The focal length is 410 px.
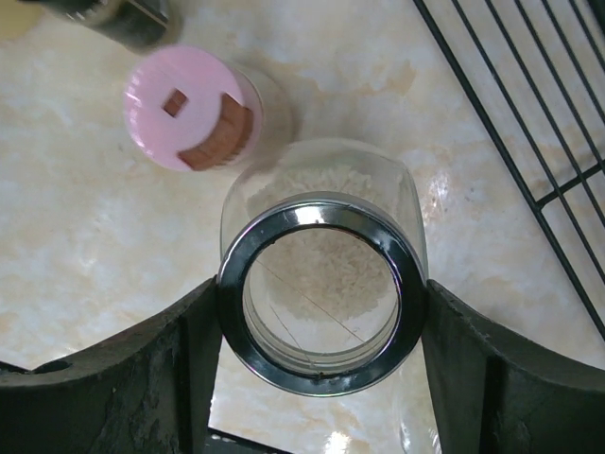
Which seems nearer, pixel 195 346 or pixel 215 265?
pixel 195 346

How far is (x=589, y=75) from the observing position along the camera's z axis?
0.777ft

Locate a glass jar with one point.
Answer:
[321,285]

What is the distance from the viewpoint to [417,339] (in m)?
0.131

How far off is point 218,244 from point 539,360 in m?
0.229

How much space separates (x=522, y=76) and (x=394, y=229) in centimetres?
18.4

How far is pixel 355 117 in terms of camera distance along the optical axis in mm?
256

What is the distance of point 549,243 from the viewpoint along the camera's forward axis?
10.08 inches

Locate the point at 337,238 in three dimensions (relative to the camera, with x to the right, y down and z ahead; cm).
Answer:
(1.2, 0.4, 13.3)

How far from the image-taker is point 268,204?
0.136m

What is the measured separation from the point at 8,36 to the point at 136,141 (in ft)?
0.531

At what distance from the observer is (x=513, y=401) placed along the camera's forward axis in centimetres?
7.0

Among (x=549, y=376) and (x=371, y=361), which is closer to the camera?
(x=549, y=376)

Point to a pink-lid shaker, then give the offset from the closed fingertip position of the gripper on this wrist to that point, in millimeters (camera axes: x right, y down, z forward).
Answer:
[188, 118], offset (-51, -62, 9)

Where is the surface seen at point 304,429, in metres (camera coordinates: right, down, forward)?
(0.002, 0.151, 0.303)

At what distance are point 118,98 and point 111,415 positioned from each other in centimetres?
24.1

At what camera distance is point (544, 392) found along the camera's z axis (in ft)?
0.196

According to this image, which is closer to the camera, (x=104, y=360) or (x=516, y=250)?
(x=104, y=360)

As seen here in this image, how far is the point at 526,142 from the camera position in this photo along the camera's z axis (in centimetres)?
24.8
